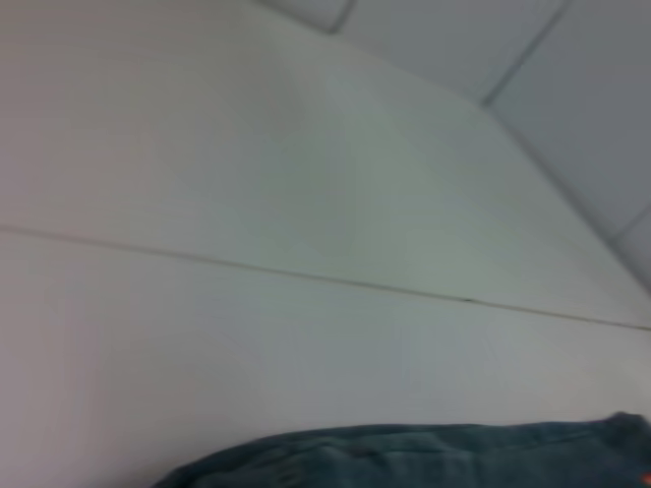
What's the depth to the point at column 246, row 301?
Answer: About 0.413 metres.
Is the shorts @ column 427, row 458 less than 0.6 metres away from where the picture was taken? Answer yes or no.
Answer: yes
